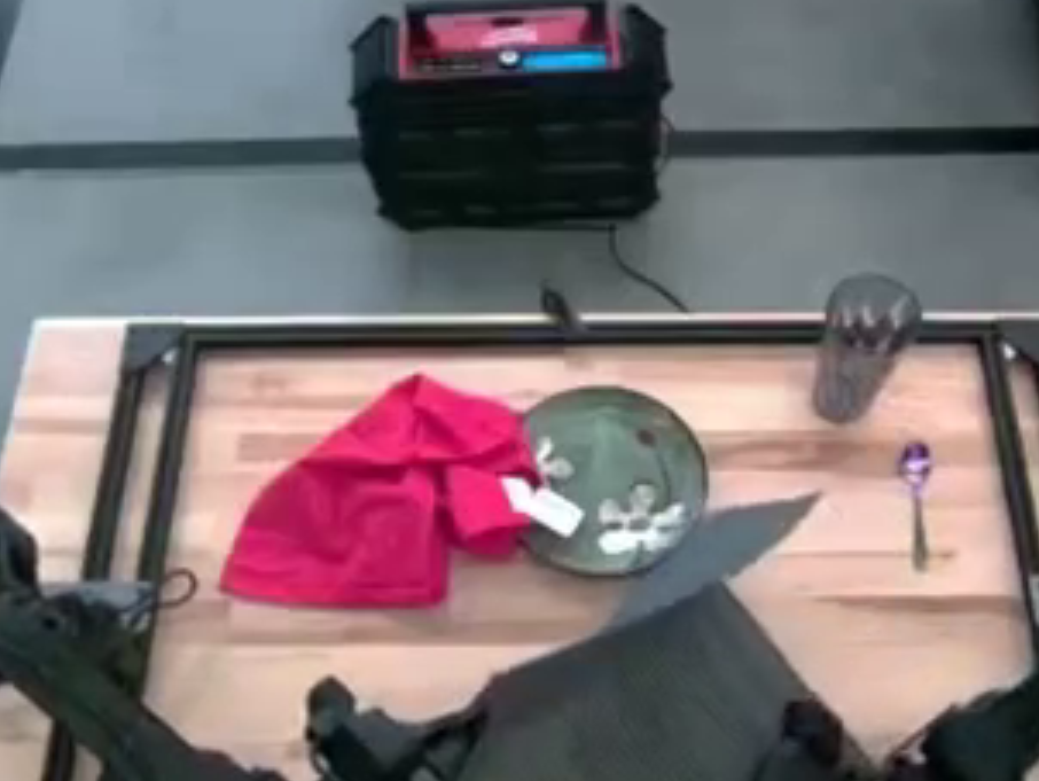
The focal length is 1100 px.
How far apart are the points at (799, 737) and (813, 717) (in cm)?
2.3
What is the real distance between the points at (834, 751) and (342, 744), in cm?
43.8
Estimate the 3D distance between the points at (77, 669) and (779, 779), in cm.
52.2
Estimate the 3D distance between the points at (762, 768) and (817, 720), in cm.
9.4
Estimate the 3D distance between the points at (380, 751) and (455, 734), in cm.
10.4
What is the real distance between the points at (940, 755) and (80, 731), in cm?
58.6
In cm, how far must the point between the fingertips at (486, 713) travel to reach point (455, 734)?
3.6
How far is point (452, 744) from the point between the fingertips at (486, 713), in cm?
4.5
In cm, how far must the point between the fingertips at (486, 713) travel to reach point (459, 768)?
4.7
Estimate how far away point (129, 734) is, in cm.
66.0
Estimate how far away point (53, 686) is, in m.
0.64
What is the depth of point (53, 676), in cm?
64.3
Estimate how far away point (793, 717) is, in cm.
94.6
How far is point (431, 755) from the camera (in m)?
0.79
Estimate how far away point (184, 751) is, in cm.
67.3
